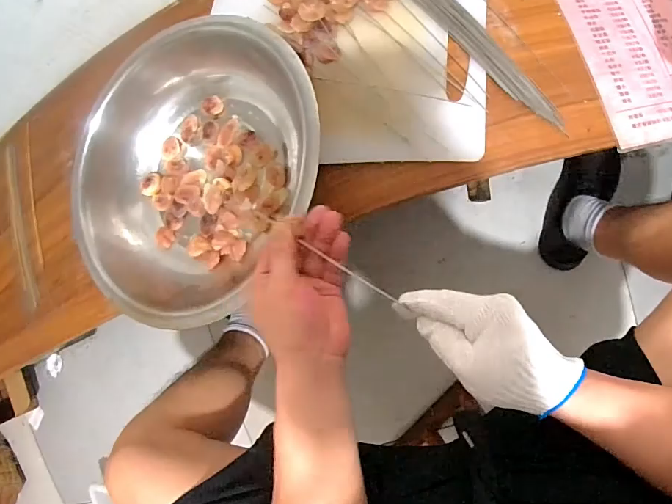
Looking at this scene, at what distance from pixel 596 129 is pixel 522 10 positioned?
0.588 feet

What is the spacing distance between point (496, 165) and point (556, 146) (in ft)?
0.23

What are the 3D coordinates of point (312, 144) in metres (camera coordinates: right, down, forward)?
(-0.025, -0.099, 0.413)

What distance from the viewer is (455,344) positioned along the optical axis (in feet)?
1.08

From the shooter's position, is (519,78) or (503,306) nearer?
(503,306)

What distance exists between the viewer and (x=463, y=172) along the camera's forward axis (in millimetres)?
478

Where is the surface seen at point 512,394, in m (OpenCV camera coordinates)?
(0.127, 0.105, 0.302)

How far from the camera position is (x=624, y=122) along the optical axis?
0.43 metres

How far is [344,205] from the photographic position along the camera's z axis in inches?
20.56

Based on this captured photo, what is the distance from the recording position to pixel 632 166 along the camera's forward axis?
0.67 m

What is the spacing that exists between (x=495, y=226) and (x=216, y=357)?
19.66 inches

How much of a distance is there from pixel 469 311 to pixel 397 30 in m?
0.35

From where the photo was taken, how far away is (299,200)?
0.42 meters

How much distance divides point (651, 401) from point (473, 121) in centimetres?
33.9

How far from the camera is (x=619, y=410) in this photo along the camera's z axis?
0.901 feet

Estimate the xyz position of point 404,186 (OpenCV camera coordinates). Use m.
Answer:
(0.074, -0.073, 0.499)

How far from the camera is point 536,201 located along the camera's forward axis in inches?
28.67

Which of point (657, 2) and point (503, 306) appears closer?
point (503, 306)

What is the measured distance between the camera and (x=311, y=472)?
0.31 meters

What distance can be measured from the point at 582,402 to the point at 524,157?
276 mm
